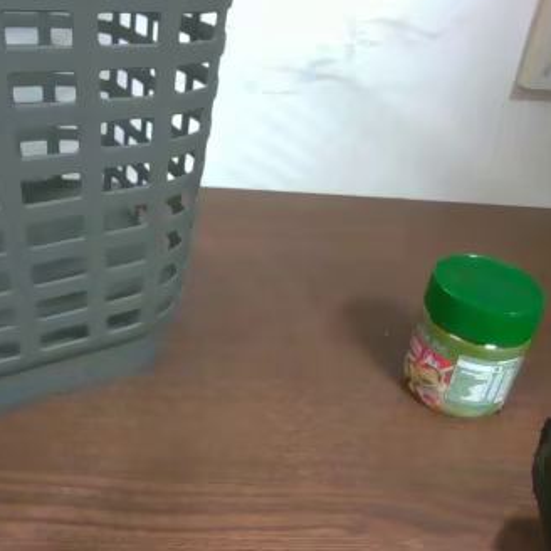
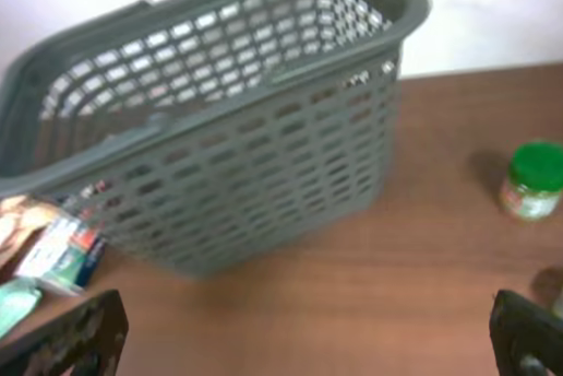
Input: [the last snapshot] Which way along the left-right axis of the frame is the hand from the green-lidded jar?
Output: Left.
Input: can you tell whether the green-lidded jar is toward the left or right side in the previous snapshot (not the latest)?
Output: Right.
